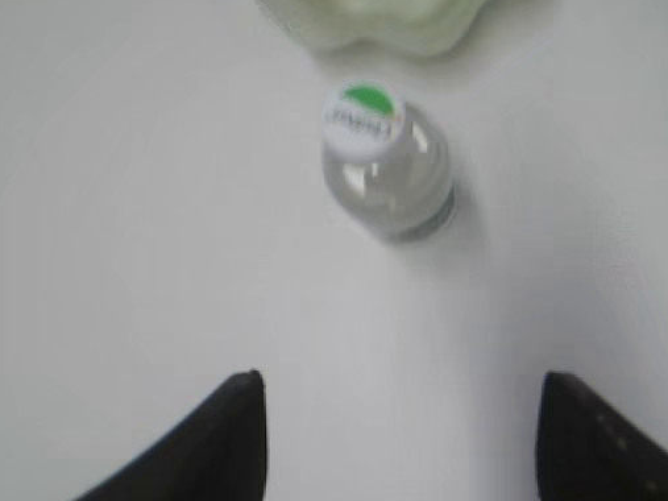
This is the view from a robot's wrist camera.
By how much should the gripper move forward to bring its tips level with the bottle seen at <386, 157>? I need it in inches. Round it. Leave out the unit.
5
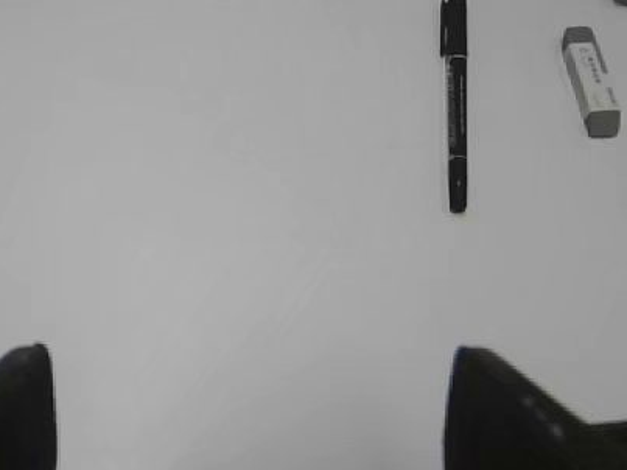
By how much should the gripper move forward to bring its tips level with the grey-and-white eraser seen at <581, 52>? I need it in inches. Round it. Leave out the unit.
13
